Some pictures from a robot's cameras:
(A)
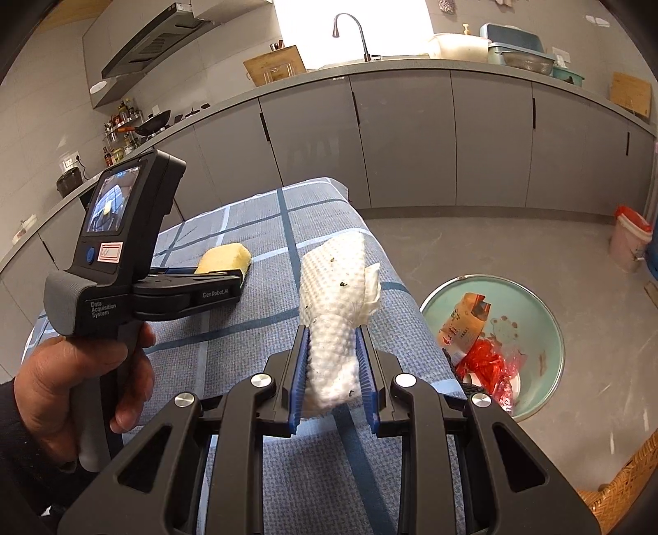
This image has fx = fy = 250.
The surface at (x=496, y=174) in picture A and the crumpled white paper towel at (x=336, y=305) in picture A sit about 1209 millimeters from each other.
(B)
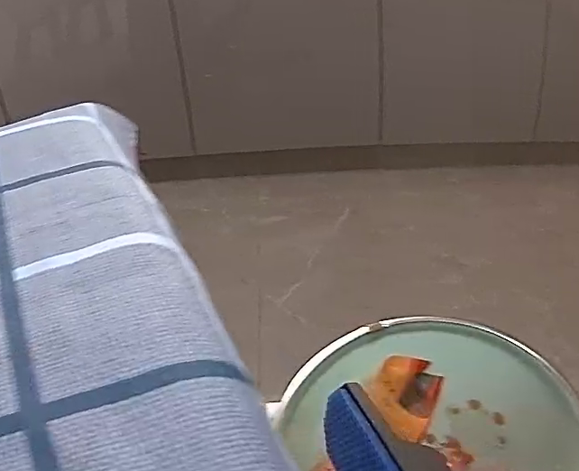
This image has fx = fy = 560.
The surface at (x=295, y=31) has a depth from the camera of 1085 millimeters.
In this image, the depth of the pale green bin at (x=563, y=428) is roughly 330 millimeters.
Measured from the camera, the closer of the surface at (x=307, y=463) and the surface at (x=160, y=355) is the surface at (x=160, y=355).
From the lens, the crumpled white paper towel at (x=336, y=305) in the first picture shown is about 118 millimeters away.
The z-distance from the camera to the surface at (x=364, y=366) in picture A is 91 millimeters.
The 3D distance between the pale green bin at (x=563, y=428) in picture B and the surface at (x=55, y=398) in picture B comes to 318 millimeters.
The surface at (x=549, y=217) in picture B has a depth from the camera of 1150 millimeters.
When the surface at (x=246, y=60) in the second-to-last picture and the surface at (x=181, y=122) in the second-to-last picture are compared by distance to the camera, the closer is the surface at (x=181, y=122) in the second-to-last picture.
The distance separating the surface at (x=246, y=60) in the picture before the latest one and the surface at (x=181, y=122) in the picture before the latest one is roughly 669 millimeters.
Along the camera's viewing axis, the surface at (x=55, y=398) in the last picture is 211 millimeters out.
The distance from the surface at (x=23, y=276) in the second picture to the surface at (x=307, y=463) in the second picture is 252 millimeters.
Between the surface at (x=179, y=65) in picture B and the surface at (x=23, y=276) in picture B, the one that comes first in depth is the surface at (x=23, y=276) in picture B.
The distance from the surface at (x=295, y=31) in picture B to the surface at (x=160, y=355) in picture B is 975 millimeters.
